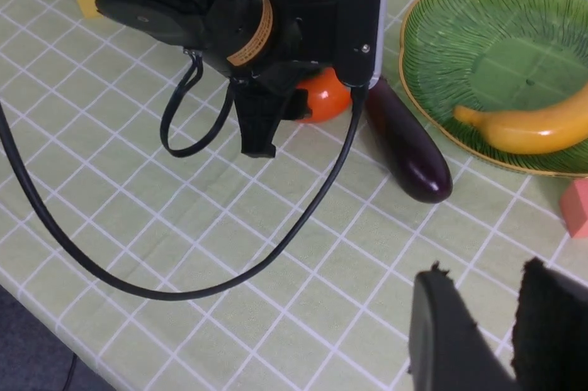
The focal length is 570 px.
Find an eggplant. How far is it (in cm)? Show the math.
Location: (412, 154)
Opposite edges: (383, 158), (425, 130)
Apparent size = sqrt((425 - 383)**2 + (158 - 130)**2) = 50 px
Actual size ~ 4.2 cm
Distance = focal length * actual size / apparent size = 570 * 4.2 / 50 = 47.9 cm
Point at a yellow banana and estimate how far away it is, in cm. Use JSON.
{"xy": [542, 131], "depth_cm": 47.5}
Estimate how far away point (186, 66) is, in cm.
59.6
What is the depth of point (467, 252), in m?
0.464
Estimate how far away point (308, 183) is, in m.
0.510
